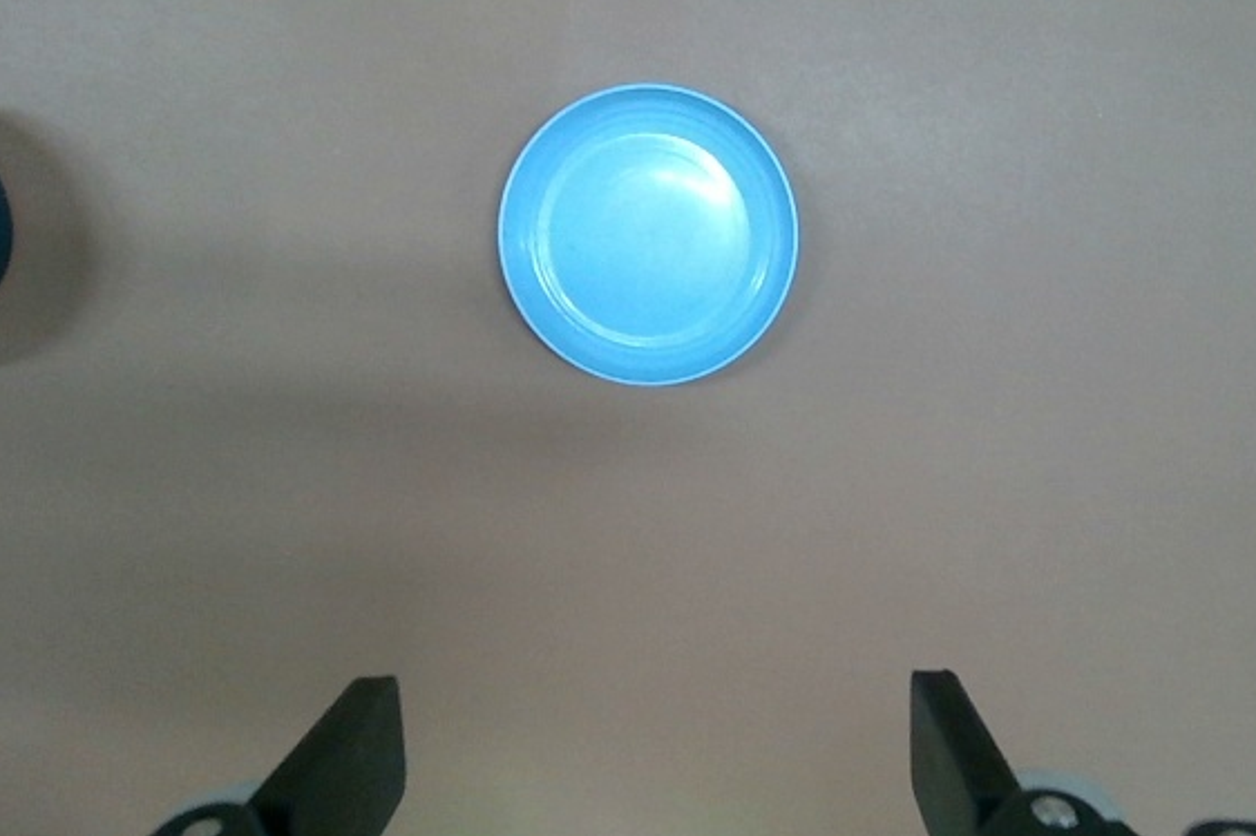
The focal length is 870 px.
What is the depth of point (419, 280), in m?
0.59
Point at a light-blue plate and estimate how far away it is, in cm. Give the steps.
Location: (646, 211)
Edge pixels: (499, 234), (796, 234)
Apparent size = 796 - 499 = 297 px
True size ≈ 19.7 cm
Distance from the camera = focal length * true size / apparent size = 870 * 19.7 / 297 = 57.7 cm
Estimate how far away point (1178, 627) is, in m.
0.66
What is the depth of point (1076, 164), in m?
0.59
